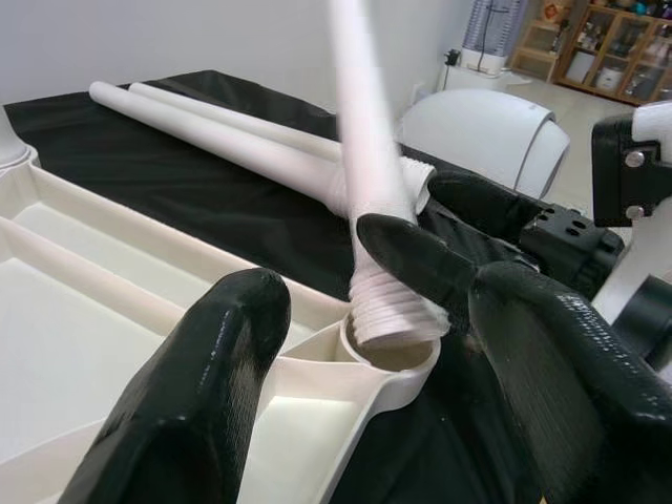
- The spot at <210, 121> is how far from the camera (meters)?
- 0.442 m
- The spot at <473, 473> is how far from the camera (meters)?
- 0.227 m
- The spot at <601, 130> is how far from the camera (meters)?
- 0.166 m
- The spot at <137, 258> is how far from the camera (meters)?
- 0.298 m
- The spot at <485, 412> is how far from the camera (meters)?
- 0.256 m
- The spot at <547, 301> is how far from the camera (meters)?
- 0.073 m
